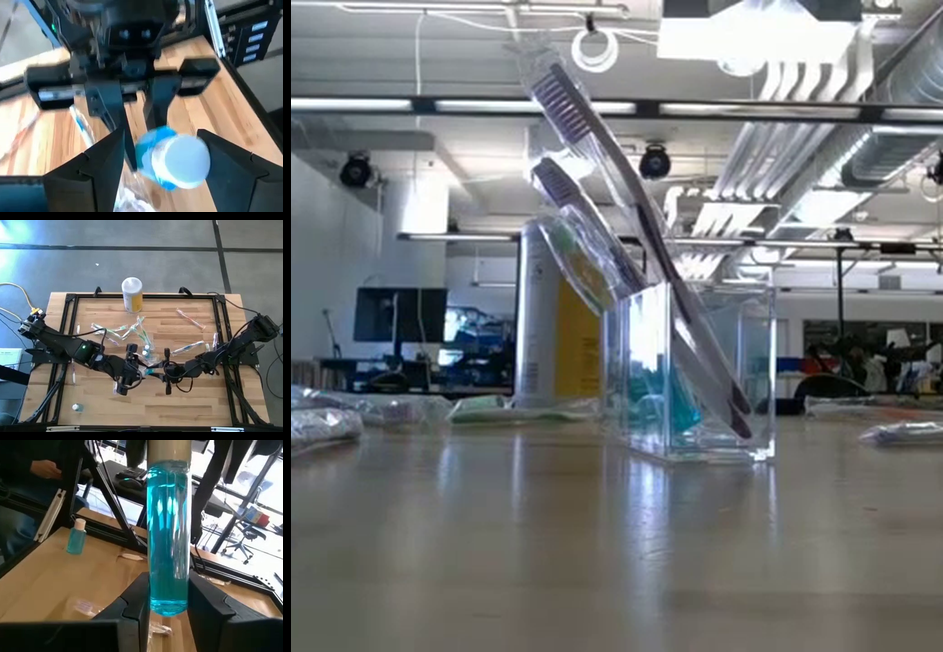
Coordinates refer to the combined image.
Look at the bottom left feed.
Operator: How far away from the viewer does the small blue bottle @ 168,534 sit? Round it.
Robot: 9 cm
Operator: How far away from the viewer does pixel 179,568 sit? Round it.
Robot: 9 cm
Operator: How far away from the viewer does pixel 217,626 sit? Round it.
Robot: 6 cm
Operator: How far away from the viewer does pixel 165,612 sit? Round it.
Robot: 9 cm
Operator: How far away from the viewer does pixel 30,567 sit? Round it.
Robot: 40 cm
Operator: How far away from the viewer does pixel 74,604 sit? Round it.
Robot: 36 cm
Operator: So which is further, pixel 156,630 or pixel 195,538?
Robot: pixel 195,538
Operator: how far away is the small blue bottle @ 168,534 from pixel 156,630
Round it.
Robot: 33 cm
